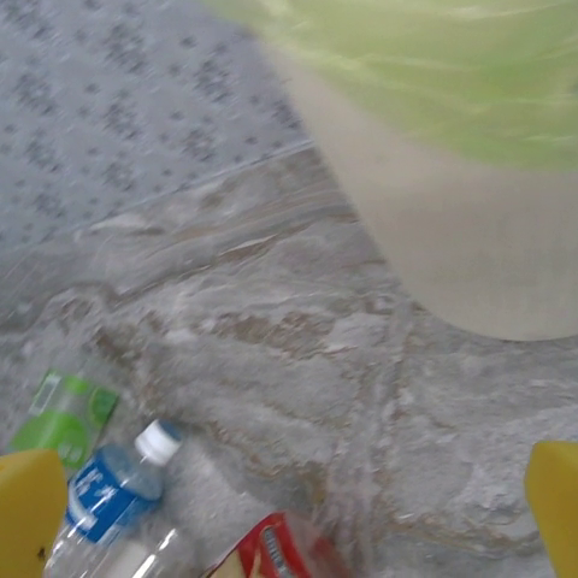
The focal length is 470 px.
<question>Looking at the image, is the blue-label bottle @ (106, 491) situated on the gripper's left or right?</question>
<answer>Left.</answer>
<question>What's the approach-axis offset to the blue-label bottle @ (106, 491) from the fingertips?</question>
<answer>0.174 metres.</answer>
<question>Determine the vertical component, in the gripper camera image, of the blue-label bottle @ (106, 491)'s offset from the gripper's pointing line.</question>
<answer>Down: 0.204 metres.</answer>
